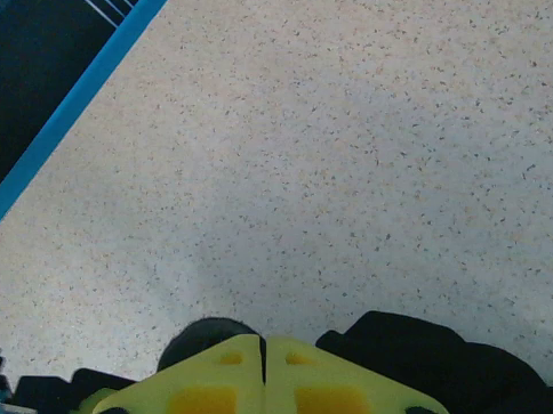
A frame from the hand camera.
Input: please estimate depth for point (287, 379)
Tell me briefly.
Output: Relative to the camera, point (287, 379) sits at a depth of 7.2cm.
Input: Depth to point (426, 50), please. Tell me briefly.
Output: Point (426, 50) sits 36.6cm from the camera.
Input: How far does point (536, 238) lie from the point of view of this shot? Tell me briefly.
Output: From the viewpoint of this photo, point (536, 238) is 28.2cm away.
Input: What's the camera's distance to point (470, 39)? Tell me briefly.
Output: Point (470, 39) appears at a camera distance of 35.2cm.
Input: Point (426, 50) is how far from point (470, 39)? Tell me briefly.
Output: distance from point (470, 39) to point (426, 50) is roughly 3.3cm
